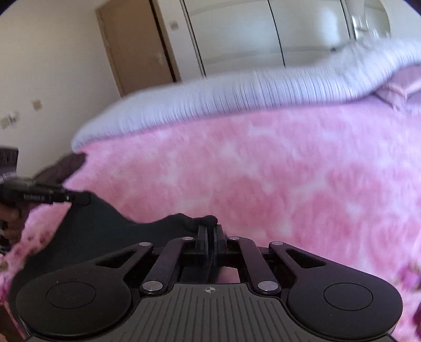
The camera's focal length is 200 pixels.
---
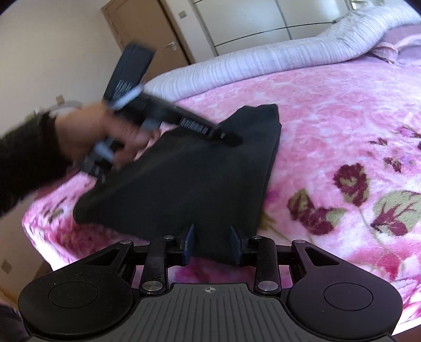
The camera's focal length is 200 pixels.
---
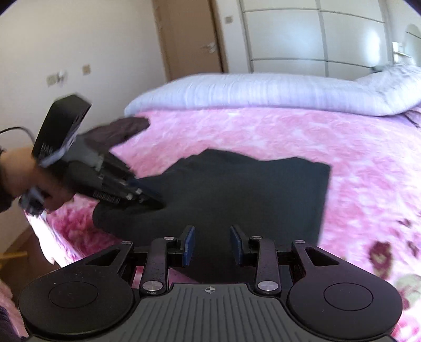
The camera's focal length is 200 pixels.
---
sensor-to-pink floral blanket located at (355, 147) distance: 38 cm
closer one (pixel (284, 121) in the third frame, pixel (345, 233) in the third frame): Pixel (345, 233) in the third frame
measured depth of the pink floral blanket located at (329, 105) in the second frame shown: 30 cm
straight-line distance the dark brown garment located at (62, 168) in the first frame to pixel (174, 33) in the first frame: 185 cm
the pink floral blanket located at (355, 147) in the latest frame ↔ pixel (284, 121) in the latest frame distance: 26 cm
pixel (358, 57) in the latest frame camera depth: 134 cm
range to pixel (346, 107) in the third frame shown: 64 cm
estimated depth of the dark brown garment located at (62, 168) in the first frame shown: 68 cm
